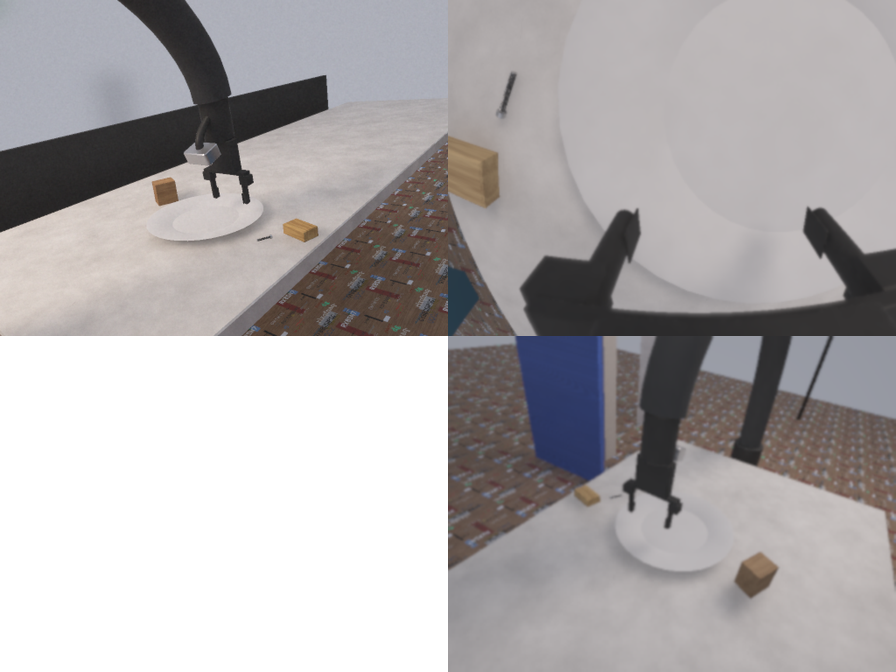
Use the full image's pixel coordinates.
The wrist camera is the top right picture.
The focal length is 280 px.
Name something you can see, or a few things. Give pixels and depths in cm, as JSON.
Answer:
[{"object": "block", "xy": [467, 170], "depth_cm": 13.0}, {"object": "bolt", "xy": [506, 96], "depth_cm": 12.8}]

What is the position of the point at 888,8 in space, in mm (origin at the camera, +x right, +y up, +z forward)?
(103, 77, 89)

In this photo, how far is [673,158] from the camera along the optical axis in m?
0.132

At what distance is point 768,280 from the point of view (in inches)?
5.73

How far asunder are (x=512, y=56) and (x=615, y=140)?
0.248 feet

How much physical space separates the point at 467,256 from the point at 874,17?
1733 millimetres

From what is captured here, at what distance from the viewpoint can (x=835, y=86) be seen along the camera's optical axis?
0.366 feet

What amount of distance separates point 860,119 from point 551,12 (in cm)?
16.4

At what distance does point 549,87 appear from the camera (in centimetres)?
12.9

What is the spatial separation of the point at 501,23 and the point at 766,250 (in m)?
0.192

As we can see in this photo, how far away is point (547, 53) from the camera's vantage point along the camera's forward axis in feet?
0.401

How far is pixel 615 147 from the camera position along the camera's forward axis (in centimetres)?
12.5

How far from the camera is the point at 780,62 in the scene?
0.111 meters

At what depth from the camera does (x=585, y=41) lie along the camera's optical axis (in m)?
0.107

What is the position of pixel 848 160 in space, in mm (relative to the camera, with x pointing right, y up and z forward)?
(91, 3, 124)
